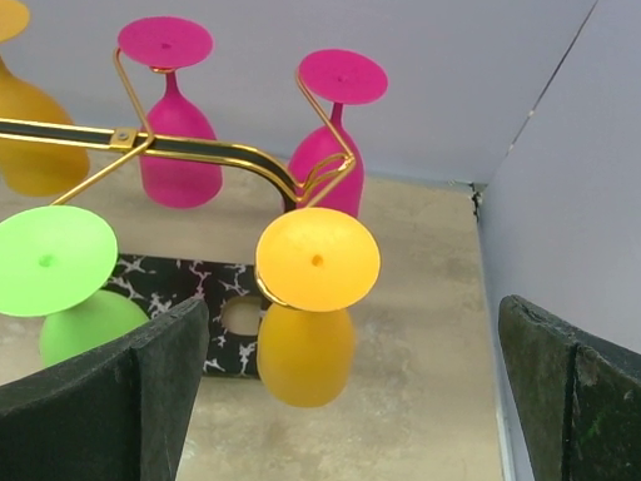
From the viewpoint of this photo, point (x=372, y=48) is 629 millimeters away.
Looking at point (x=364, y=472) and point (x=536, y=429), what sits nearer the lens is point (x=536, y=429).
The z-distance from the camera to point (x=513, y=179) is 705 millimeters.
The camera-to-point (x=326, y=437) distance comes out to 525 millimeters.
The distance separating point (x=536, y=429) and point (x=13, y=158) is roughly 511 millimeters.
